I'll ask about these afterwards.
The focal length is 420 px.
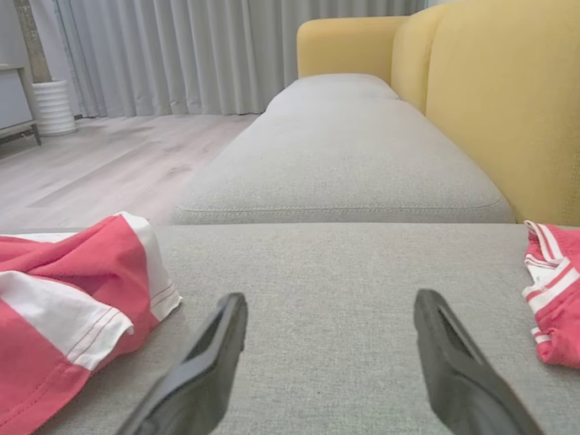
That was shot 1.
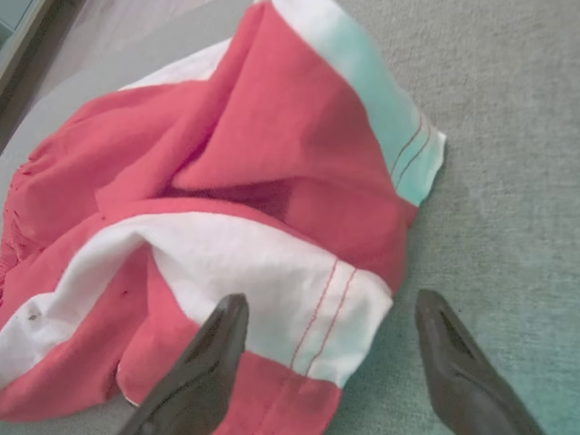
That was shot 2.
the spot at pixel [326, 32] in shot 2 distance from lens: 0.10m
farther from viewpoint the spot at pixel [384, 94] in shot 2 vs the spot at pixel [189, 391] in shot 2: The spot at pixel [384, 94] in shot 2
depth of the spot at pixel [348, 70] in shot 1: 2.74m
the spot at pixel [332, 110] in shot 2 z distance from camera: 0.10m
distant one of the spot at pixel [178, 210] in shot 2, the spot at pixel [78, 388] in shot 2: The spot at pixel [78, 388] in shot 2
